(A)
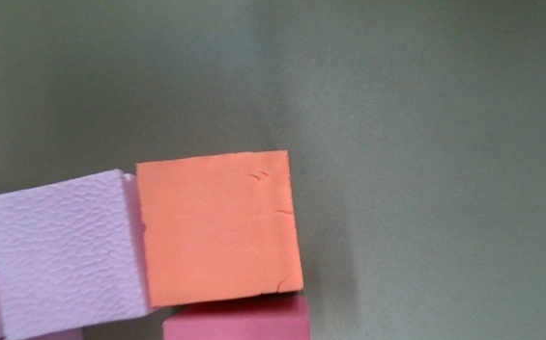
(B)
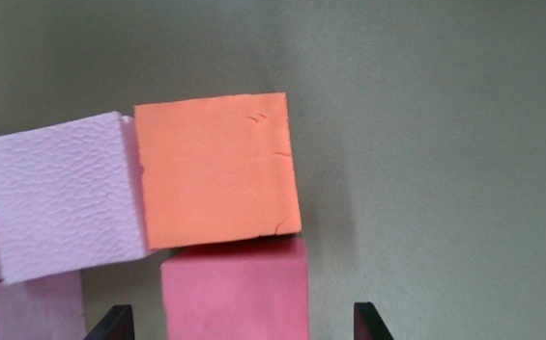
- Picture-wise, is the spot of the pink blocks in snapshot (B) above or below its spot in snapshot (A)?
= above
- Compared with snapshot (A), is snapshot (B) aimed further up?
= no
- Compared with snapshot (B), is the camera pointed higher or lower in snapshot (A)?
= higher
